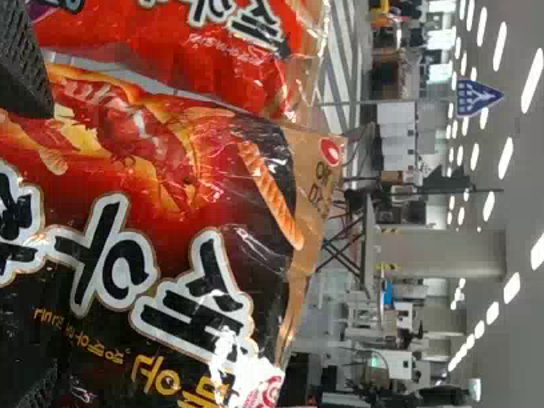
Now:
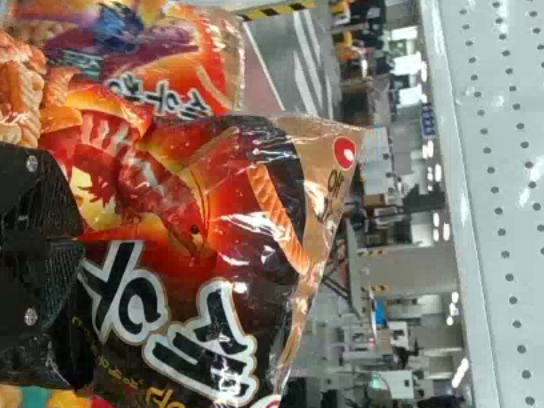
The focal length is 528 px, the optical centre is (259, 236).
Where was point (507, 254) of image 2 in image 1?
out of view
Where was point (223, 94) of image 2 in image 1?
[302, 2]
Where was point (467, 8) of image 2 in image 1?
out of view
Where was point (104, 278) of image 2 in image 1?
moved
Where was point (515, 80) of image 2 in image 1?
out of view
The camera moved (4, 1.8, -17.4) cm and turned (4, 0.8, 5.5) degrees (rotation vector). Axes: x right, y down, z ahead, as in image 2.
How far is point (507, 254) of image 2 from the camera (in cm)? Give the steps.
Same point in image 1: out of view, so can't triangulate
Depth ≈ 35.6 cm
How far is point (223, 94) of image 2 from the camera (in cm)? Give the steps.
Same point in image 1: (302, 2)
Lens distortion: small
With the camera's turn undone = (302, 2) rotated by (-4, -0.8, -5.5) degrees = (273, 42)
Shift in y = 42 − 94 = -52 px
Pixels from centre = 42 − 236 = -194 px
Depth = (focal length × move down − pixels from centre × move ahead) / shift = (528 × 1.8 − (-194) × (-17.4)) / (-52) = (950.4 − 3375.6) / (-52) = -2425.2 / (-52) = 46.6 cm
